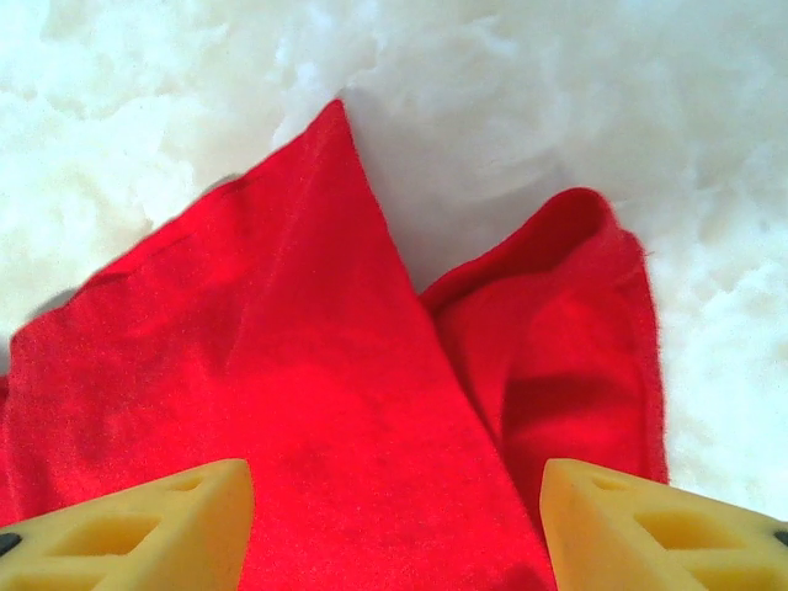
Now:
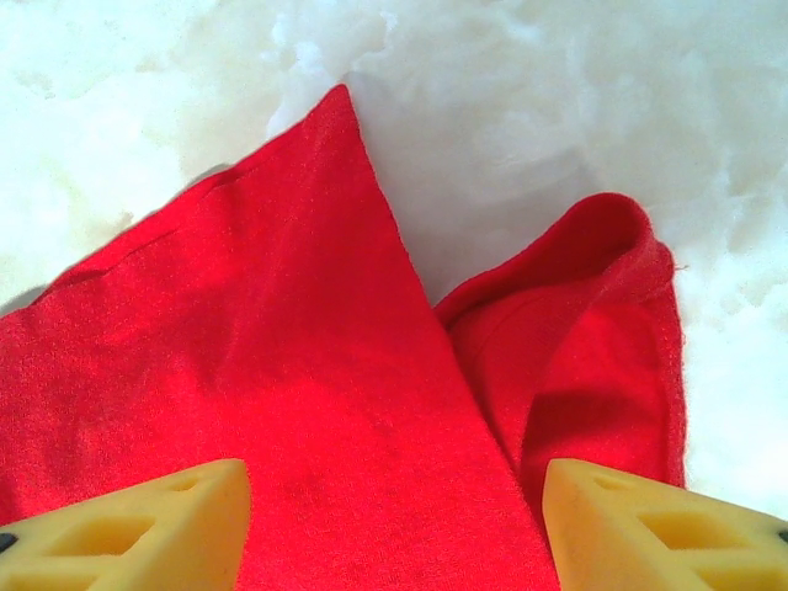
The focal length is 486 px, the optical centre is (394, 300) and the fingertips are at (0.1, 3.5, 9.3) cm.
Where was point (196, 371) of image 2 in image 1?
[208, 358]
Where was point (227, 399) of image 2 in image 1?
[235, 381]
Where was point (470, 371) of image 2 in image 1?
[454, 352]
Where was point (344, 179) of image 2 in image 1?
[339, 184]
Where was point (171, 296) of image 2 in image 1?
[187, 292]
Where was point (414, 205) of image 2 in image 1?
[404, 205]
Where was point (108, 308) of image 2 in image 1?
[132, 306]
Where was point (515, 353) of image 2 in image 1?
[493, 334]
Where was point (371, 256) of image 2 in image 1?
[362, 250]
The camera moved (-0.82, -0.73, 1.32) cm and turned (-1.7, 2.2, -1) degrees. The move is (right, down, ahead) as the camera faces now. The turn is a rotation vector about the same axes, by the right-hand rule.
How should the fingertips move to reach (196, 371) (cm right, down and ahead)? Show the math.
Same point in image 1: (208, 358)
Lens distortion: small
Without the rotation = (208, 358) rotated by (1.7, -2.2, 1) degrees = (186, 341)
Disparity in y = 341 - 371 = -30 px
Pixels from centre = 341 - 300 = 41 px
Depth = (focal length * move down - pixels from centre * move ahead) / disparity = (486 * (-0.73) - 41 * 1.32) / (-30) = (-354.78 - 54.12) / (-30) = -408.9 / (-30) = 13.6 cm
Right of the camera = (x - centre x) * depth / focal length = (196 - 394) * 13.6 / 486 = -5.5 cm
Down from the camera = (y - centre y) * depth / focal length = (371 - 300) * 13.6 / 486 = 2.0 cm
Offset = (right, down, depth) - fingertips = (-5.5, 2.0, 13.6) - (0.1, 3.5, 9.3) = (-5.6, -1.5, 4.3) cm
Between the fingers? no
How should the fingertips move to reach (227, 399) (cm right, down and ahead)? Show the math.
Same point in image 1: (235, 381)
Lens distortion: small
Without the rotation = (235, 381) rotated by (1.7, -2.2, 1) degrees = (214, 364)
Disparity in y = 364 - 399 = -35 px
Pixels from centre = 364 - 300 = 64 px
Depth = (focal length * move down - pixels from centre * move ahead) / disparity = (486 * (-0.73) - 64 * 1.32) / (-35) = (-354.78 - 84.48) / (-35) = -439.26 / (-35) = 12.6 cm
Right of the camera = (x - centre x) * depth / focal length = (227 - 394) * 12.6 / 486 = -4.3 cm
Down from the camera = (y - centre y) * depth / focal length = (399 - 300) * 12.6 / 486 = 2.6 cm
Offset = (right, down, depth) - fingertips = (-4.3, 2.6, 12.6) - (0.1, 3.5, 9.3) = (-4.4, -0.9, 3.3) cm
Between the fingers? no
